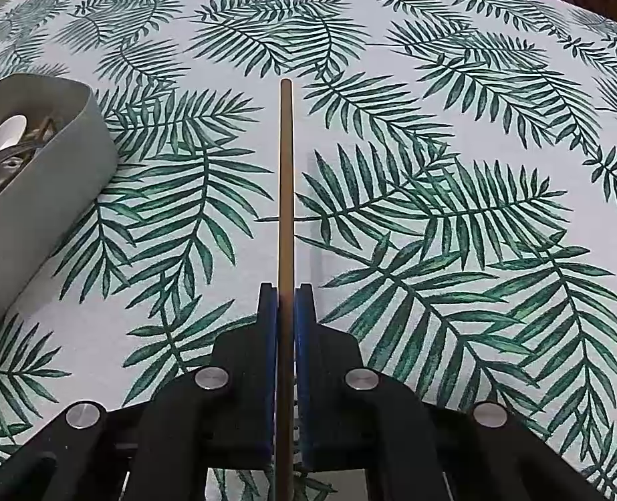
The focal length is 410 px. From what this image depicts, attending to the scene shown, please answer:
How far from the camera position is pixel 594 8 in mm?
604

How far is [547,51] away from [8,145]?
48.9 cm

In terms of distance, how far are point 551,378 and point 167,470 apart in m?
0.173

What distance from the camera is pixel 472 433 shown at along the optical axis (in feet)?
0.229

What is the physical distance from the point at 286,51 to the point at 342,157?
0.138 metres

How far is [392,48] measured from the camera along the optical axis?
0.319 meters

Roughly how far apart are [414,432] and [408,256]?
0.460ft

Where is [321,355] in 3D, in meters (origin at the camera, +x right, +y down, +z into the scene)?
(0.003, 0.024, 0.094)

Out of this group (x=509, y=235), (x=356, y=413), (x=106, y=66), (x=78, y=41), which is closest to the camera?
(x=356, y=413)

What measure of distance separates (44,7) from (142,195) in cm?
50.2

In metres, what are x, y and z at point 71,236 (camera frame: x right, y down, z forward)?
(-0.137, -0.005, 0.212)

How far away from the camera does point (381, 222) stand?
0.705 ft

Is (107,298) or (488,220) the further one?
(488,220)

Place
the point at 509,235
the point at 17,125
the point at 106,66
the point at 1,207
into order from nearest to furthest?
1. the point at 1,207
2. the point at 509,235
3. the point at 17,125
4. the point at 106,66

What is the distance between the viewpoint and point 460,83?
0.289 meters

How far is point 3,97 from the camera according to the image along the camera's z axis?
229 mm

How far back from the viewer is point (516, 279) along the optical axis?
19.3 cm

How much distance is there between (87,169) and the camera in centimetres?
20.9

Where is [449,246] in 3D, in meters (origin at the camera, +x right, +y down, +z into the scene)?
(0.073, -0.001, 0.206)

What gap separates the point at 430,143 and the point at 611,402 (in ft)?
0.618

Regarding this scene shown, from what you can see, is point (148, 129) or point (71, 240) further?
point (148, 129)

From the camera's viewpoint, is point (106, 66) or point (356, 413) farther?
point (106, 66)

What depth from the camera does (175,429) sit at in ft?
0.223
